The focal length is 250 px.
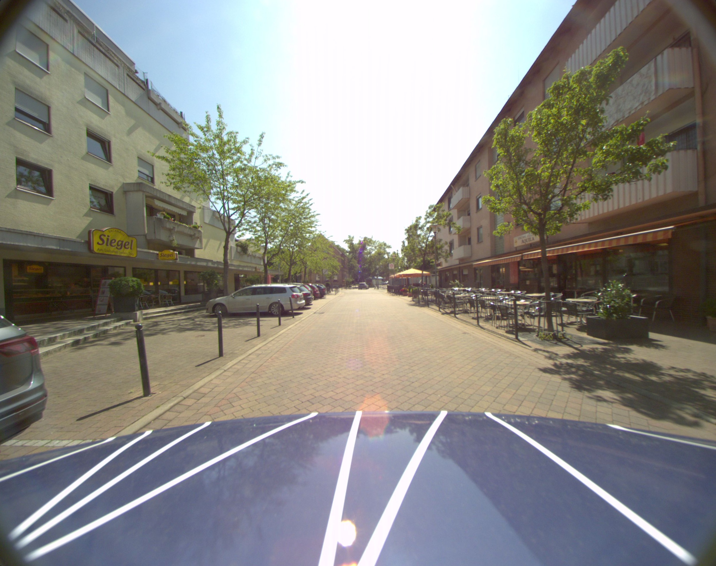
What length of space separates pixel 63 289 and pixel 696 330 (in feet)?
92.8

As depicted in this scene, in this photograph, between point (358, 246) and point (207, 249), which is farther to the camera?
point (358, 246)

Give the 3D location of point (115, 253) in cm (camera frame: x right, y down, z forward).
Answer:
(-1077, -144, 1108)

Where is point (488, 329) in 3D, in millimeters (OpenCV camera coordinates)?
(4143, 1402, 8069)

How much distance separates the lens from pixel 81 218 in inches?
467

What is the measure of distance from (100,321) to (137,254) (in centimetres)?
385

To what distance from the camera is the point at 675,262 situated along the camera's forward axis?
24.3 feet

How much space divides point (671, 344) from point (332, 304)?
15617mm

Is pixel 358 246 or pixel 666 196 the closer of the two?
pixel 666 196

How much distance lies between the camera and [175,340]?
24.3 feet

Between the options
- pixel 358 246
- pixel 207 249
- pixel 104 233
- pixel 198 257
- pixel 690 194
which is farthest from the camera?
pixel 358 246

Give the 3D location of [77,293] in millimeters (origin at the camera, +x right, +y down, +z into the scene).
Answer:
(-17393, 474, 15516)

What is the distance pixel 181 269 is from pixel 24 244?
10.3 metres

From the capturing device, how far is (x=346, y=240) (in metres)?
71.7

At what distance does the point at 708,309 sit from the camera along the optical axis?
6.26 meters

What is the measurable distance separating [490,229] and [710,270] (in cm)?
1401

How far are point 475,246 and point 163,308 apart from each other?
24.4 metres

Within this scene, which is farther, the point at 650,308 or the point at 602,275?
the point at 602,275

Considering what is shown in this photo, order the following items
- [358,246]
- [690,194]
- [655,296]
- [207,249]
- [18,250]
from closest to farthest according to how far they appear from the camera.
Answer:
1. [690,194]
2. [655,296]
3. [18,250]
4. [207,249]
5. [358,246]

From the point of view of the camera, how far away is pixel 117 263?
1350cm

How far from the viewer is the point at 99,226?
1265cm

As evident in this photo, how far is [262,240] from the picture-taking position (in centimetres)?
2418

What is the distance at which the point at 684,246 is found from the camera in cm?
718
